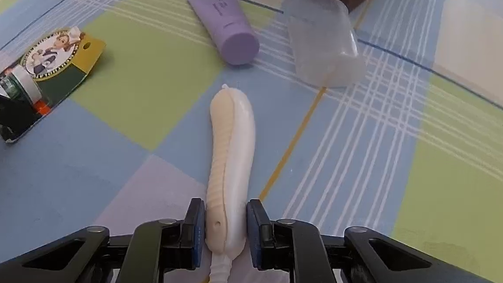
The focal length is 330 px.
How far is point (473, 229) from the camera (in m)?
0.153
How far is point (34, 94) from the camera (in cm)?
20.6
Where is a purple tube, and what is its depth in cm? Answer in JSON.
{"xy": [226, 28], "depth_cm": 22.5}
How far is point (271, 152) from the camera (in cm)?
19.4
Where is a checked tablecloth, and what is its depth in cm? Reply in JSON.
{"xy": [445, 133], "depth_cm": 19.5}
